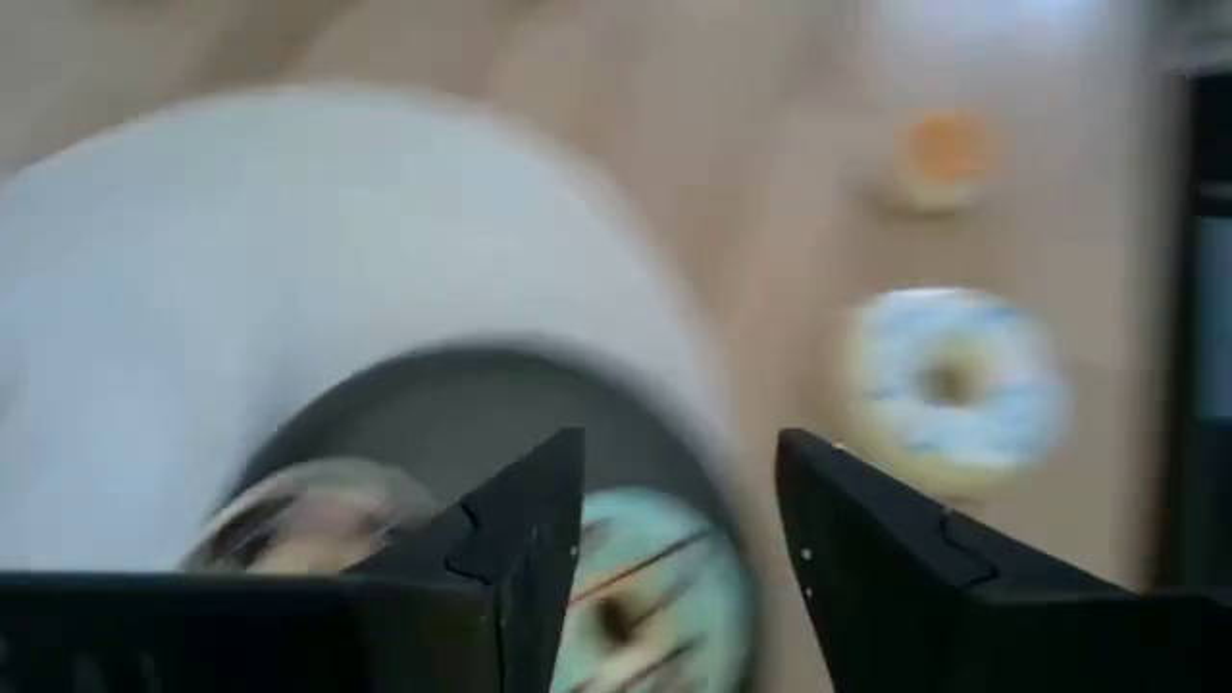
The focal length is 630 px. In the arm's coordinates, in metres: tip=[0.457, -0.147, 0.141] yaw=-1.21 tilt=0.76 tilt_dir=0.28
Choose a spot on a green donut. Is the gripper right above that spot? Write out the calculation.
Green donut: at (645, 601)
Spot straight below the gripper: (632, 533)
Error right in the picture: about 0.004 m
Error up in the picture: about -0.021 m
Picture right, in the arm's axes = (cos(yaw), sin(yaw)) = (cos(-1.21), sin(-1.21)) = (0.353, -0.936)
Picture up, in the arm's axes = (-sin(yaw), cos(yaw)) = (0.936, 0.353)
Move = error right * picture right + error up * picture up = 0.004 * (0.353, -0.936) + (-0.021) * (0.936, 0.353) = (-0.018, -0.011) m
New position = tip + move = (0.457, -0.147) + (-0.018, -0.011) = (0.439, -0.158) m
Length of the move = sqrt((-0.018)^2 + (-0.011)^2) = 0.021 m
Lined up (within 0.02 m)? 0.021 >= 0.02, so no
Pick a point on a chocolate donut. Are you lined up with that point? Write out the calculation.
Chocolate donut: at (289, 530)
Spot straight below the gripper: (632, 533)
Error right in the picture: about -0.103 m
Error up in the picture: about -0.001 m
Picture right, in the arm's axes = (cos(yaw), sin(yaw)) = (cos(-1.21), sin(-1.21)) = (0.353, -0.936)
Picture up, in the arm's axes = (-sin(yaw), cos(yaw)) = (0.936, 0.353)
Move = error right * picture right + error up * picture up = -0.103 * (0.353, -0.936) + (-0.001) * (0.936, 0.353) = (-0.037, 0.096) m
New position = tip + move = (0.457, -0.147) + (-0.037, 0.096) = (0.420, -0.051) m
Length of the move = sqrt((-0.037)^2 + 0.096^2) = 0.103 m
Lined up (within 0.02 m)? 0.103 >= 0.02, so no
